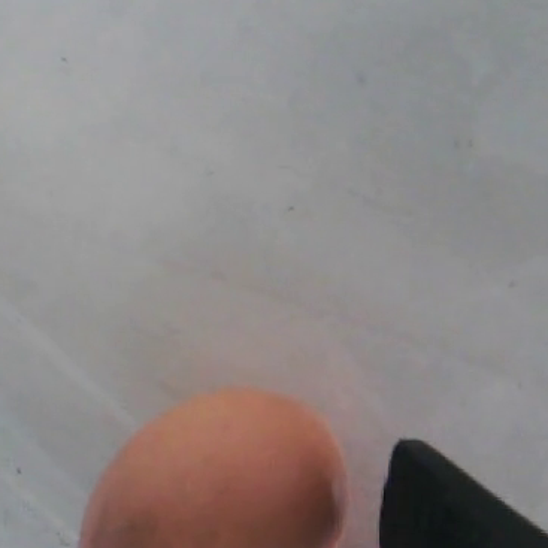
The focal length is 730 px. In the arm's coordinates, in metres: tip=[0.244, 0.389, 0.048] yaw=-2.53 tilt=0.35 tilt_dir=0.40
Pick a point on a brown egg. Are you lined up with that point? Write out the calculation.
Brown egg: at (211, 523)
Going straight down, the gripper lands at: (191, 485)
Gap right in the picture ≈ 0.004 m
Gap up in the picture ≈ -0.004 m
Picture right, in the arm's axes = (cos(yaw), sin(yaw)) = (cos(-2.53), sin(-2.53)) = (-0.819, -0.574)
Picture up, in the arm's axes = (-sin(yaw), cos(yaw)) = (0.574, -0.819)
Move = gap right · picture right + gap up · picture up = 0.004 · (-0.819, -0.574) + (-0.004) · (0.574, -0.819) = (-0.006, 0.001) m
New position = tip + move = (0.244, 0.389) + (-0.006, 0.001) = (0.238, 0.390) m
Distance to move = √((-0.006)² + 0.001²) = 0.006 m
Lined up (within 0.02 m)? 0.006 < 0.02, so yes
